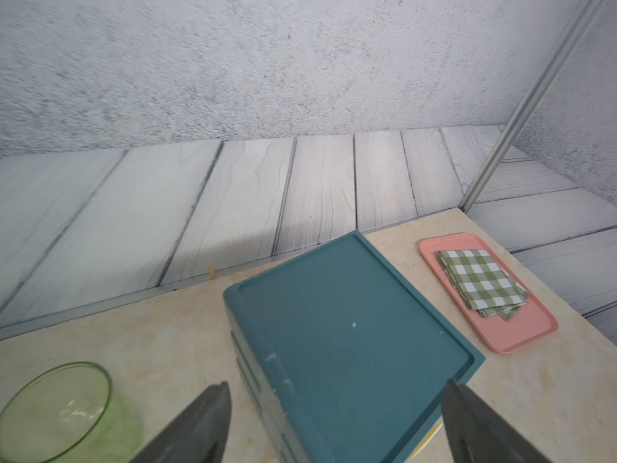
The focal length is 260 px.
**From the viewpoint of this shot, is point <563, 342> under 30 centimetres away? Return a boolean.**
false

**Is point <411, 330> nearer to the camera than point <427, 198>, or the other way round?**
Point <411, 330> is nearer the lens.

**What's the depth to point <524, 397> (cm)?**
42.8 centimetres or so.

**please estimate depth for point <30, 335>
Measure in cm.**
Roughly 41.5 centimetres.

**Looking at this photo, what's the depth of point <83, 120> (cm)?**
About 33.5 centimetres from the camera.

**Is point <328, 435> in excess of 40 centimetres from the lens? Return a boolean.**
false

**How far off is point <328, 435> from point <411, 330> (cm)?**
~12.3 centimetres

